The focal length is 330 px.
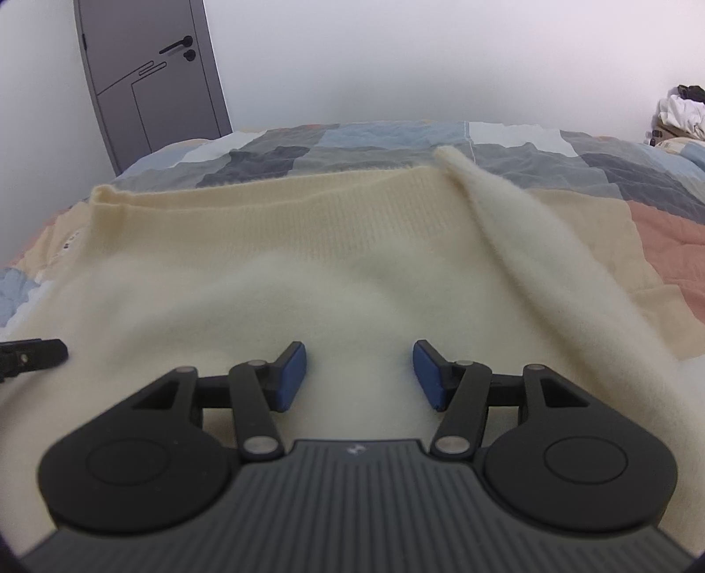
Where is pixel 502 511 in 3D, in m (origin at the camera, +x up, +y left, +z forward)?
(-0.039, -0.024, 0.040)

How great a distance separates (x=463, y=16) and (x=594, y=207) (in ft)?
2.902

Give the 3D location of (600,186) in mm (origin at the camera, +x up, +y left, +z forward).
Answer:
(113, -305, 319)

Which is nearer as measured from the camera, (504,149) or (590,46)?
(504,149)

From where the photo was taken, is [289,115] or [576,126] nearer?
[576,126]

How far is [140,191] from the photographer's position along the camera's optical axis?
54.6 cm

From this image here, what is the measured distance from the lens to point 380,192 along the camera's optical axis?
0.214 metres

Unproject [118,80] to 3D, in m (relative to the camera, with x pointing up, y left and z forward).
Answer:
(1.033, 1.259, 1.144)

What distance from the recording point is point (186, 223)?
226mm

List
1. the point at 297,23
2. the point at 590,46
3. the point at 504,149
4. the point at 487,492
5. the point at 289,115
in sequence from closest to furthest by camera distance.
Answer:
the point at 487,492 < the point at 504,149 < the point at 590,46 < the point at 297,23 < the point at 289,115

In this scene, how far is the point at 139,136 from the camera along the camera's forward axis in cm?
135.1

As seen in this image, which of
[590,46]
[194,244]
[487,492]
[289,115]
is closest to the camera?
[487,492]

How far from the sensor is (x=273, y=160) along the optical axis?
51.2 centimetres

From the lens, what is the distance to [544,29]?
695 millimetres

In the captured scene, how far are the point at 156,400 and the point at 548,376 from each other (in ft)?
0.363

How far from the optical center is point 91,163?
4.417ft

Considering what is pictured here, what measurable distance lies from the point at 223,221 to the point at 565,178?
38.9 cm

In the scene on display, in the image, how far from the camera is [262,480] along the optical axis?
0.048 metres

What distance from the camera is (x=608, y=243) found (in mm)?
254

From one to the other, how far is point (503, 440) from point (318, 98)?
1237mm

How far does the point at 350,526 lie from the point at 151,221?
0.255 meters

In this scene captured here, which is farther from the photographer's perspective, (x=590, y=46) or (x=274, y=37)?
(x=274, y=37)

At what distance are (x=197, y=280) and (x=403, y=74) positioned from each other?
3.447 ft
